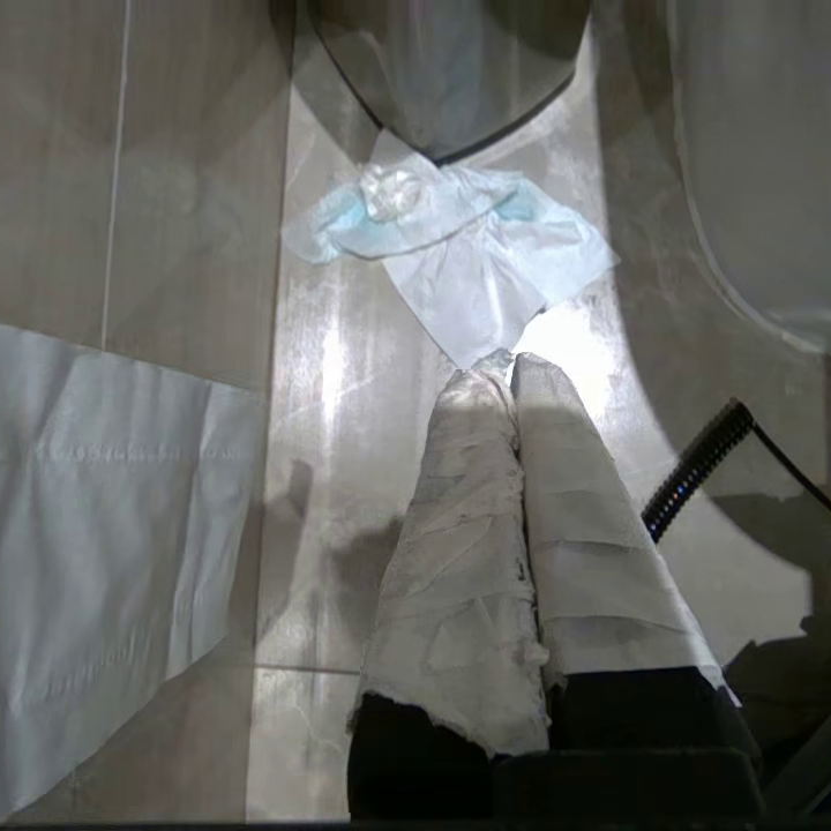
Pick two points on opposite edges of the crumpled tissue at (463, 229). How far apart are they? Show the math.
Physical size: about 14.1 cm
Endpoints: (409, 307), (504, 172)
Size in pixels = sqrt((504 - 409)^2 + (307 - 172)^2) = 165 px
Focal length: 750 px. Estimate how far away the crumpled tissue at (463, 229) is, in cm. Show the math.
Depth = focal length * physical size / size in pixels = 750 * 14.1 / 165 = 64.1 cm
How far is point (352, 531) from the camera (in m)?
0.624
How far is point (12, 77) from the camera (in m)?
0.285
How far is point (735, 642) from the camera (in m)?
0.616
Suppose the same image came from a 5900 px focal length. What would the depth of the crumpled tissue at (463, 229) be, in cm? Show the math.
Depth = focal length * physical size / size in pixels = 5900 * 14.1 / 165 = 504.2 cm
